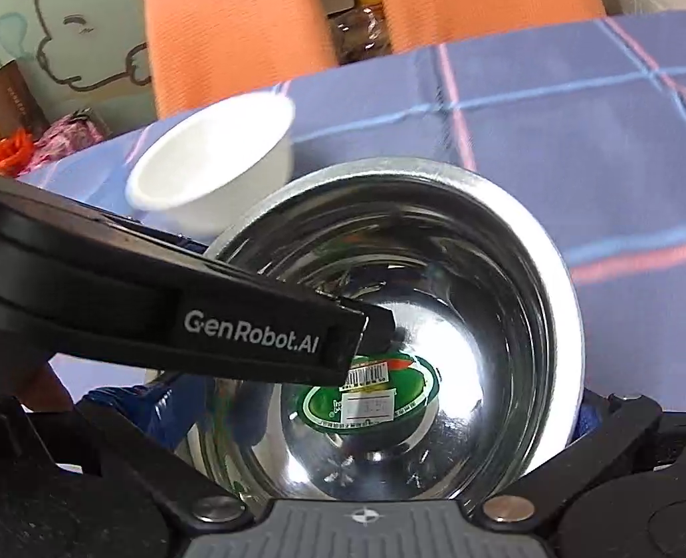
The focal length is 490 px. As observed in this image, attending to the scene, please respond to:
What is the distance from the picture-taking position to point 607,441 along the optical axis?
0.235 feet

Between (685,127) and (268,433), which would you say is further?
(685,127)

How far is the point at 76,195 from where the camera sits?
0.426 m

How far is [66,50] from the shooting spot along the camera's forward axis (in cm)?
133.8

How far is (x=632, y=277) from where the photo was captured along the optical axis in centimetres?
19.3

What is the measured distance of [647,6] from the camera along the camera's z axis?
0.698m

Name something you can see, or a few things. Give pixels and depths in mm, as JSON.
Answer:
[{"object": "steel bowl", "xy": [468, 308], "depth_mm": 147}, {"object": "green sticker", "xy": [369, 396], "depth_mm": 145}]

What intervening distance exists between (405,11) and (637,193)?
0.654 m

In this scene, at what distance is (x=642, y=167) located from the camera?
0.232 meters

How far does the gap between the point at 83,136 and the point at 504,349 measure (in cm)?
158.6

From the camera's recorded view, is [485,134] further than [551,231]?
Yes

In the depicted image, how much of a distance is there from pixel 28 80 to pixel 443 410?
6.168 ft

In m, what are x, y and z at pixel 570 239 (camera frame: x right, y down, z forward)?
(0.108, -0.018, 0.219)

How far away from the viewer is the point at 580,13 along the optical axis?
0.679m

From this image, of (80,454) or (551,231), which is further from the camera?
(551,231)

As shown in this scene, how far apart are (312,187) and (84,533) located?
11.9 cm

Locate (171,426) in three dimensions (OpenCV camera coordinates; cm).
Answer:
(-4.0, 3.5, 10.8)

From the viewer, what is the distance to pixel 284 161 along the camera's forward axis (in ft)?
0.891
